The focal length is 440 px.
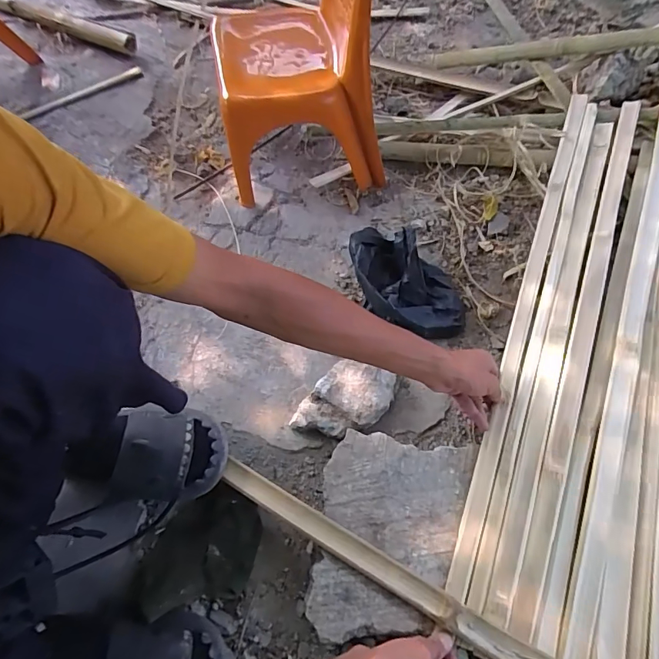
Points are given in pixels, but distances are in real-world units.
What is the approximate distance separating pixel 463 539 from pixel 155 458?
0.427 meters

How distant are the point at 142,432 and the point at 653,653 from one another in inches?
26.80

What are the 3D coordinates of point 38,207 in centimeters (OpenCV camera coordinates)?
(-18.4, -7.7, 27.9)

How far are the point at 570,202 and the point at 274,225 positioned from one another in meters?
0.552

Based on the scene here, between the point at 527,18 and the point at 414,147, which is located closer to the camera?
the point at 414,147

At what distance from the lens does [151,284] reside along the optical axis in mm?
368

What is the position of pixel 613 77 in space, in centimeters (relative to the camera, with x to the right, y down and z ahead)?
(55.5, -49.3, 86.2)

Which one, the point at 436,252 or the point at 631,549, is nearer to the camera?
the point at 631,549

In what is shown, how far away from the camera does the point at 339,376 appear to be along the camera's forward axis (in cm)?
68.8

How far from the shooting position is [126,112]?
3.805 feet

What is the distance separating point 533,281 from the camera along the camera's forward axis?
705mm

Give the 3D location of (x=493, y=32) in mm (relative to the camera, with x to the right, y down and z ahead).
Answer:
(403, -730, 1084)

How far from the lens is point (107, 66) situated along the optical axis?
4.038ft

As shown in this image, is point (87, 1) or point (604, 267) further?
point (87, 1)

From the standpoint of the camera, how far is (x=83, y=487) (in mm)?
628

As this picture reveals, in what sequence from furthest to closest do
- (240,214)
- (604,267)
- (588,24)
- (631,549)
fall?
(588,24) → (240,214) → (604,267) → (631,549)

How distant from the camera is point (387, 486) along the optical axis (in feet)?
2.031

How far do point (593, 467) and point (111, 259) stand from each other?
23.97 inches

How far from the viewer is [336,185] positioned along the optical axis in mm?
946

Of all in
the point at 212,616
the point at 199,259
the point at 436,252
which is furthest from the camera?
the point at 436,252

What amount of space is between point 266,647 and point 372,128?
87.3cm

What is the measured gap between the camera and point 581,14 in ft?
3.399

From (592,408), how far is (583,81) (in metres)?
0.727
